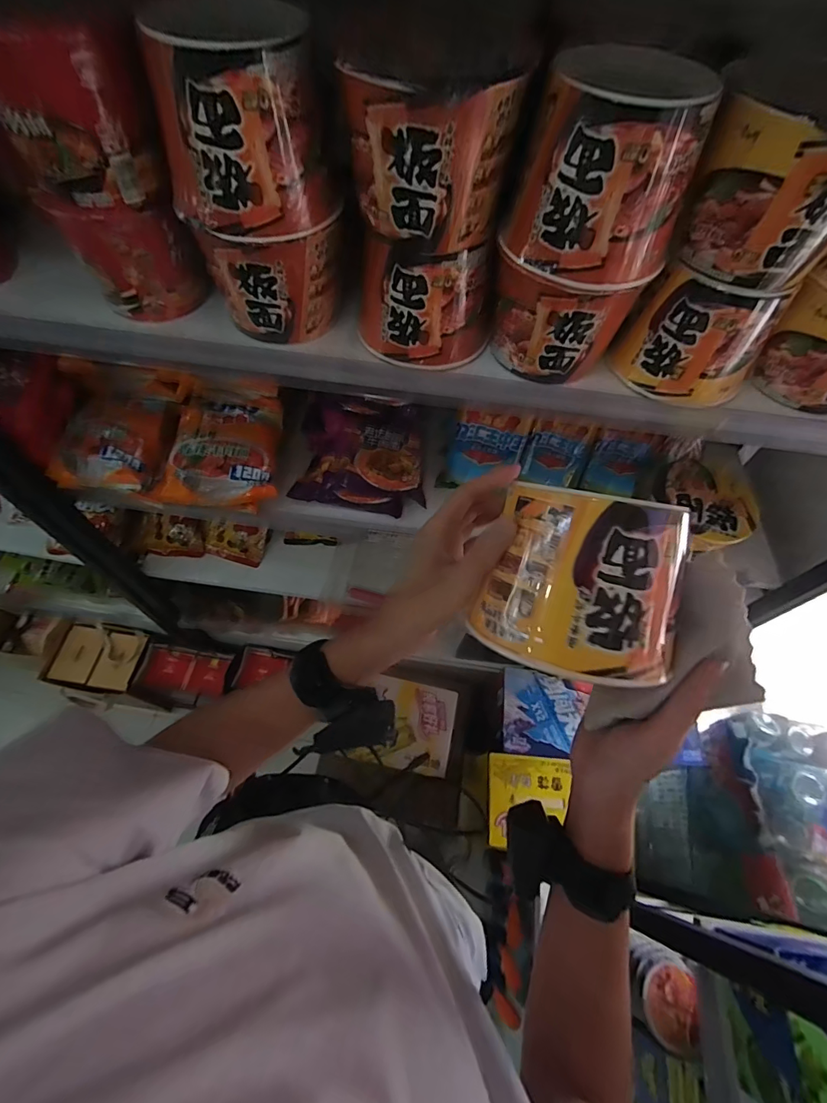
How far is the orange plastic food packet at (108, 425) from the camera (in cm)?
69.5
